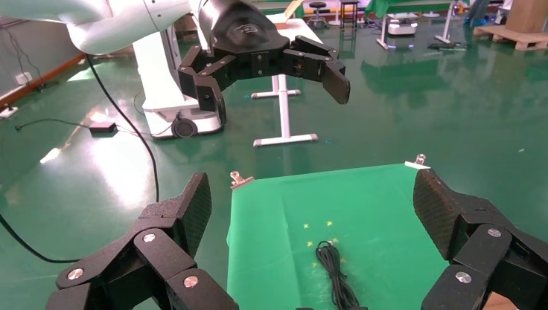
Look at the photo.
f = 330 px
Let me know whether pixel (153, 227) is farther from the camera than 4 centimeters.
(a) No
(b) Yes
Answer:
b
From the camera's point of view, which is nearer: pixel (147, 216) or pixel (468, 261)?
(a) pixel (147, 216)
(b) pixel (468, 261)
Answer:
b
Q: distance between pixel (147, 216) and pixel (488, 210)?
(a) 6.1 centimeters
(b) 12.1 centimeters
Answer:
b
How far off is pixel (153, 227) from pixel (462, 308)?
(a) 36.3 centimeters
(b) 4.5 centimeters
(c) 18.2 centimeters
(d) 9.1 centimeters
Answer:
d
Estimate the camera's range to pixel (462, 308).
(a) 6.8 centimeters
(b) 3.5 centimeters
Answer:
a
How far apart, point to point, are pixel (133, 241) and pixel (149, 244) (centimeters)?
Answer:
0.9 centimeters
